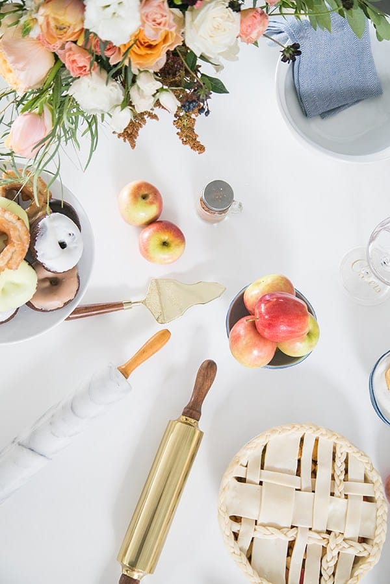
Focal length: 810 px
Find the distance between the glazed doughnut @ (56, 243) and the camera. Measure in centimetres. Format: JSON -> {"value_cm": 100.4}
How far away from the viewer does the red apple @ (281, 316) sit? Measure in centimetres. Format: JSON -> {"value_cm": 115.5}
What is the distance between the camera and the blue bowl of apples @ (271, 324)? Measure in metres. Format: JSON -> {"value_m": 1.160}
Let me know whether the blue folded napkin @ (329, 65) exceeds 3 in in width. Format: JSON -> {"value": true}
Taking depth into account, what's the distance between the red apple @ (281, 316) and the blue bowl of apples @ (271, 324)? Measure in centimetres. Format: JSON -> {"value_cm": 1.9}
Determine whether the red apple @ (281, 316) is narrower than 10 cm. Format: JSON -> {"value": true}
